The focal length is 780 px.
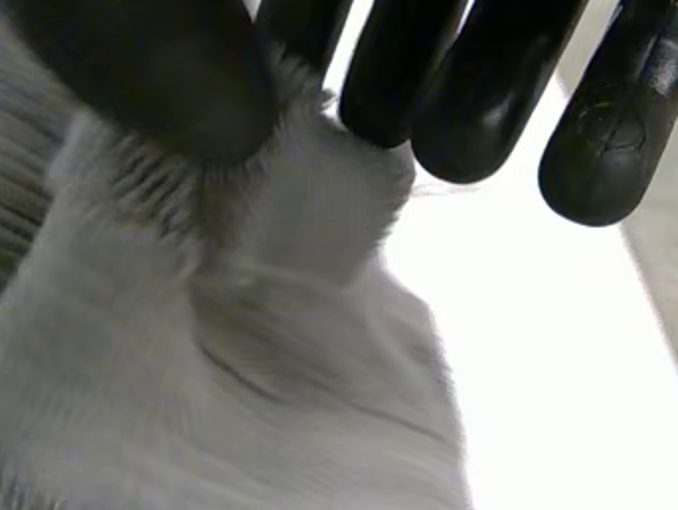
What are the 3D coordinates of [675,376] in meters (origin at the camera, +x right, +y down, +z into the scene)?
(0.253, 0.091, 0.584)

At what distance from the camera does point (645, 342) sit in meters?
0.562

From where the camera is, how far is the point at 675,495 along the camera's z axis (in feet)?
1.528

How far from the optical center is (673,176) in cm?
65.0

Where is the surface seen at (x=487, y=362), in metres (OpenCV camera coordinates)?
(0.066, 0.048, 0.349)

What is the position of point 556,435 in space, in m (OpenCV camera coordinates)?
(0.103, 0.085, 0.371)

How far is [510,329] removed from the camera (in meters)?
0.383

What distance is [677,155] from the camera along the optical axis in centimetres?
65.3

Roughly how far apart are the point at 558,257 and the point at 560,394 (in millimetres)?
117

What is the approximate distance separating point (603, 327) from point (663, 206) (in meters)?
0.201

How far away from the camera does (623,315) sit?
552 mm

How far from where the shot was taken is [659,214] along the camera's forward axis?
651mm

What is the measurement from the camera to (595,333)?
48.6 centimetres

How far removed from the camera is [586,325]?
0.474 meters
